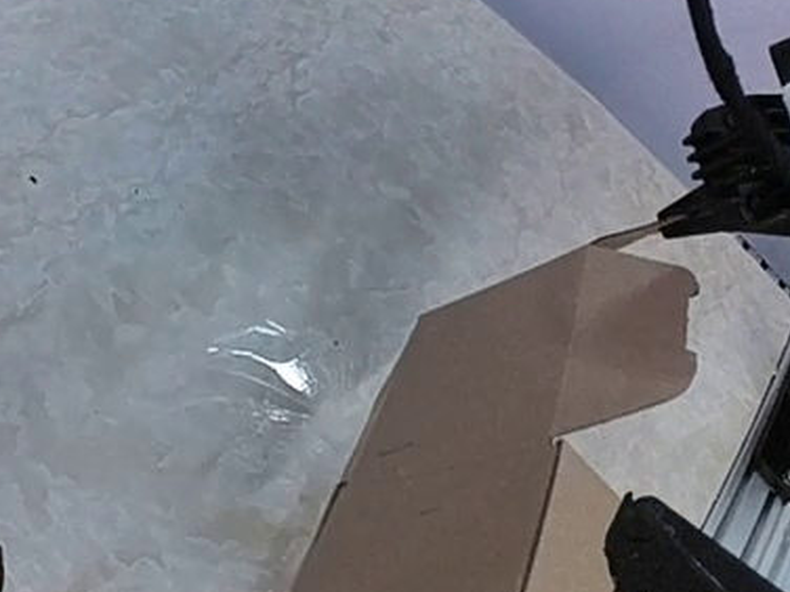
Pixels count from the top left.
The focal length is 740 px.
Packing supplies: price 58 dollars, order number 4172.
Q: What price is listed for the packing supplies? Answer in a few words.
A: 58 dollars
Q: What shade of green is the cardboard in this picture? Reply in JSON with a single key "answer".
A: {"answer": "The cardboard is not green; it is brown."}
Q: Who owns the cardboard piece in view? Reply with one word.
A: Unknown
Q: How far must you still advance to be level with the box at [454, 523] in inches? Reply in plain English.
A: Approximately 4 inches.
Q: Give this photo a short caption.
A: Gripper holding cardboard over a marbled surface
